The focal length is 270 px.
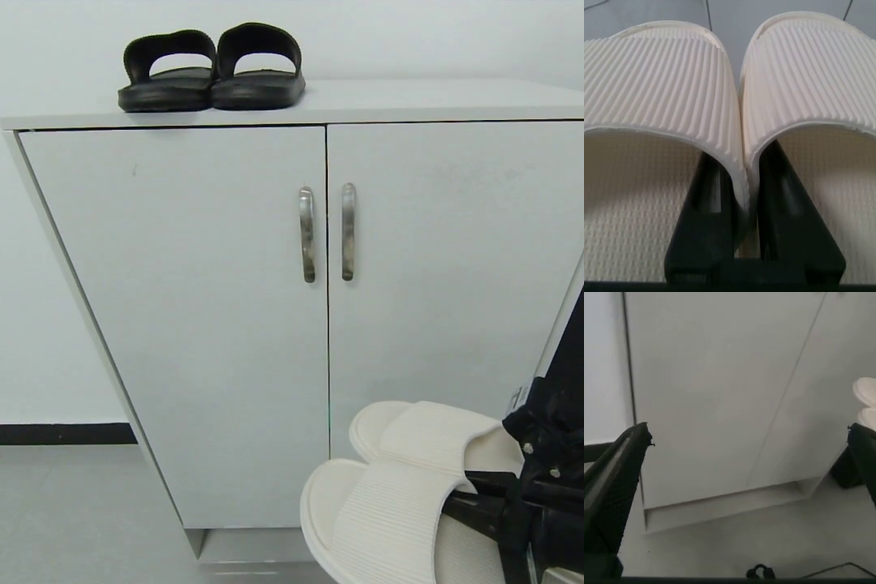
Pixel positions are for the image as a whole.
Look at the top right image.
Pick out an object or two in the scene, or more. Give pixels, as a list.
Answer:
- white slippers (625, 105)

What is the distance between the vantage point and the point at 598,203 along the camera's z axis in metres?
0.113

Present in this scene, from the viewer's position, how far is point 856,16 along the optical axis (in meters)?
0.269

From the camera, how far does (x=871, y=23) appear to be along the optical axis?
0.851ft

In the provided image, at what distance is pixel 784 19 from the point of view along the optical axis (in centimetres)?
16.8
